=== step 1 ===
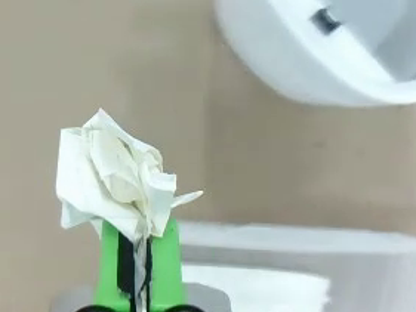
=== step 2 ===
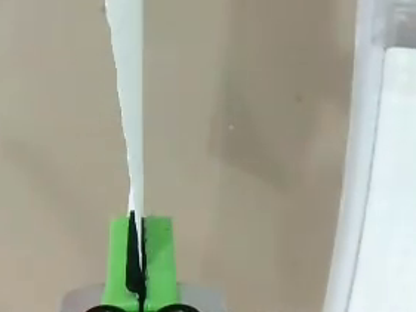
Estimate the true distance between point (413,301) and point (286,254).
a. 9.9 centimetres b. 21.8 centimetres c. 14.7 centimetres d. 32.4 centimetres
a
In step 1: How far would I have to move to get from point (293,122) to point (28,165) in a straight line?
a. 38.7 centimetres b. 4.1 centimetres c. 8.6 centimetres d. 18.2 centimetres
d
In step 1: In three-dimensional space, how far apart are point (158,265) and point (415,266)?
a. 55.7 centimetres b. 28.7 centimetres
b
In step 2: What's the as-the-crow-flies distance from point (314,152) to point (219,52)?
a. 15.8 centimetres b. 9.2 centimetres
b
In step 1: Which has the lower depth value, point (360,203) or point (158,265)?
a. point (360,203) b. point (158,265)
b
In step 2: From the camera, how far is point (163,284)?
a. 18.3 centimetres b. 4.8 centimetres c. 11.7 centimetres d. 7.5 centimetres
c
